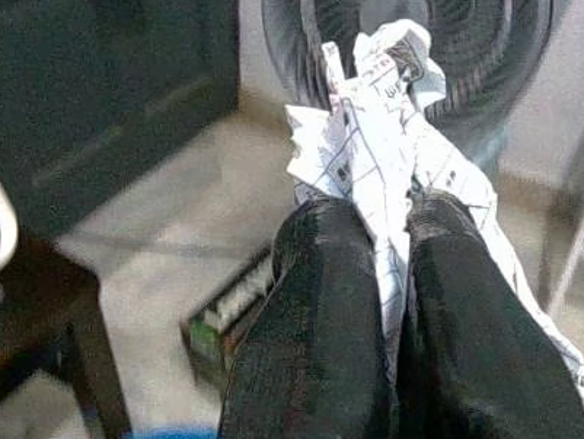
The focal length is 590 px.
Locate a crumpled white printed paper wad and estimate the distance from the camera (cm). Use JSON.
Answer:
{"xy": [376, 131], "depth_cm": 8.5}

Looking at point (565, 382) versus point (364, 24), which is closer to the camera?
point (565, 382)

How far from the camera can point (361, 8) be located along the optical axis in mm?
513

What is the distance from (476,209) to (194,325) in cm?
83.1

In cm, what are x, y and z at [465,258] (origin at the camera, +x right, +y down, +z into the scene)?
(2.0, 0.5, 6.7)

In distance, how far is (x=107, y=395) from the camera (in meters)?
0.713

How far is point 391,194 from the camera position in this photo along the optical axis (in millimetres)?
78

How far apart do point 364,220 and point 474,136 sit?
19.40 inches

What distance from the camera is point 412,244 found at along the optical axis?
0.072 metres

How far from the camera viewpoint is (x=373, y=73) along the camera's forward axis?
0.101 m

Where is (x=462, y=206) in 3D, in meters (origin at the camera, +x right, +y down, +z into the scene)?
(0.027, -0.002, 0.090)

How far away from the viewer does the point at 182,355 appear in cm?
101.4

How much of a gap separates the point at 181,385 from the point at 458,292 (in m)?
0.965

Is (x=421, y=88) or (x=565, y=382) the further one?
(x=421, y=88)

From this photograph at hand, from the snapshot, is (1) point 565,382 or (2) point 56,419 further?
(2) point 56,419

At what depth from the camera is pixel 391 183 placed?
0.080 m

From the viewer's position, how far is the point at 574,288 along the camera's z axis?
3.760ft

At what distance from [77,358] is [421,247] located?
0.639 meters
